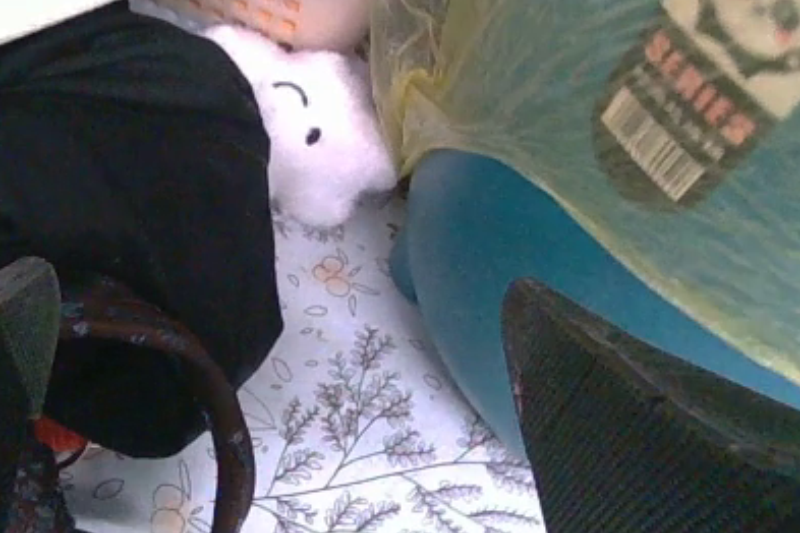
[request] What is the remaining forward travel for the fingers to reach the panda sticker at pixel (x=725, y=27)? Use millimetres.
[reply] 28 mm
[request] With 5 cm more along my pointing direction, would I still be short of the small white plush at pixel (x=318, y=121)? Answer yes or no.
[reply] Yes
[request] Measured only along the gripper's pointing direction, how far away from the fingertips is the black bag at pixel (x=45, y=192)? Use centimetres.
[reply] 5.5 cm
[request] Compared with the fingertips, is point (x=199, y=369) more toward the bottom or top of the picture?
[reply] Bottom
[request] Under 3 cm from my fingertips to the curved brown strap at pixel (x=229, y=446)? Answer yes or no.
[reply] No
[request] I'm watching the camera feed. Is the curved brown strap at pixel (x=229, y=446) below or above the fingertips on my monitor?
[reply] Below
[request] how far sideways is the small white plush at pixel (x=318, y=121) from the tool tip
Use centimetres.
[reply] Right 1.2 cm
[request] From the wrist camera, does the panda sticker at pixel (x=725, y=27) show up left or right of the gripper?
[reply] Right
